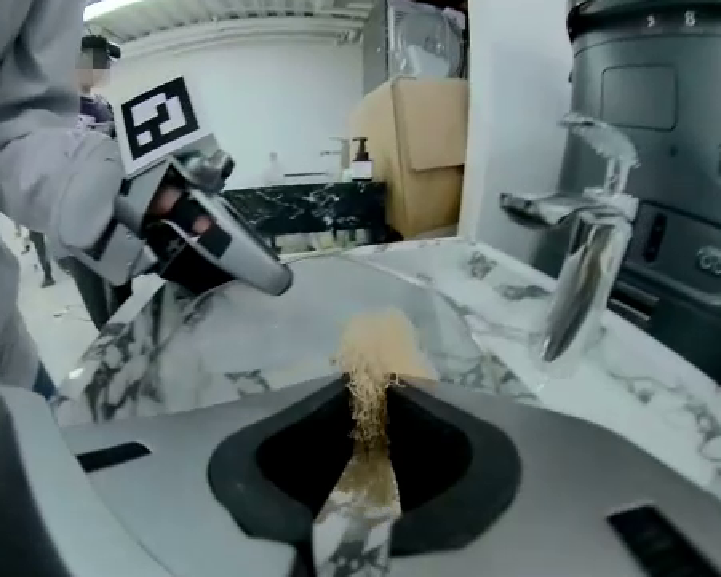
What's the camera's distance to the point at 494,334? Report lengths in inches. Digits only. 8.9
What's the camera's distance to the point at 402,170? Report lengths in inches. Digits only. 25.7
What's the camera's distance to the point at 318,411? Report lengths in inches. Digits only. 3.2
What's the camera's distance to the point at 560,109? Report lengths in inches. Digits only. 20.8
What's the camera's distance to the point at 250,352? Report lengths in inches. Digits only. 13.1
